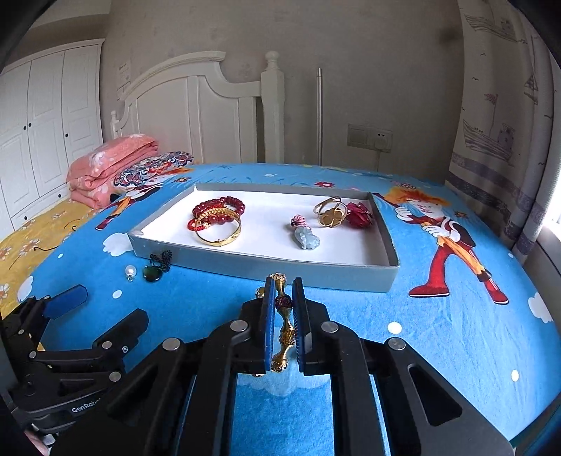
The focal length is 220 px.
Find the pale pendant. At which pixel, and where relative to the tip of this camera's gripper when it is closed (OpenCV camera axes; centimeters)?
(306,237), offset (2.5, -3.0, 10.6)

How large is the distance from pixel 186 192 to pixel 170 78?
1049 mm

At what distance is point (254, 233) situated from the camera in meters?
0.269

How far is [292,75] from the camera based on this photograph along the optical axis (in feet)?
2.348

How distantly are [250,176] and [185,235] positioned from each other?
0.254m

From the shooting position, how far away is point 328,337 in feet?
0.224

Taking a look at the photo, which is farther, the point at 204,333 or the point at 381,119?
the point at 381,119

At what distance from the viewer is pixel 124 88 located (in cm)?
109.5

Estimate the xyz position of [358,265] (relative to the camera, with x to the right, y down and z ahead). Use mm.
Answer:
(63, 27, 168)

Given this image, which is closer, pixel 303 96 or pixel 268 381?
pixel 268 381

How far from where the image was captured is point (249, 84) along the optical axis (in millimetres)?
746

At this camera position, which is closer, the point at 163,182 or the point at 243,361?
the point at 243,361

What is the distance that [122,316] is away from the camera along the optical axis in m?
0.154

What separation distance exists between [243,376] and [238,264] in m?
0.100

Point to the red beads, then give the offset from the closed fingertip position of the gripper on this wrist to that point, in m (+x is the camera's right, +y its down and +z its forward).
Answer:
(221, 219), offset (-0.083, -0.054, 0.154)

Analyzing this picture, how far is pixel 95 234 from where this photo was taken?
28.0 centimetres

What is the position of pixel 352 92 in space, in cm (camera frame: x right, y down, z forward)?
(26.8, -52.9, 66.8)

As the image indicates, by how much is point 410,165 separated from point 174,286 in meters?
0.858

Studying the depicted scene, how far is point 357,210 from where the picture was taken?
260 millimetres
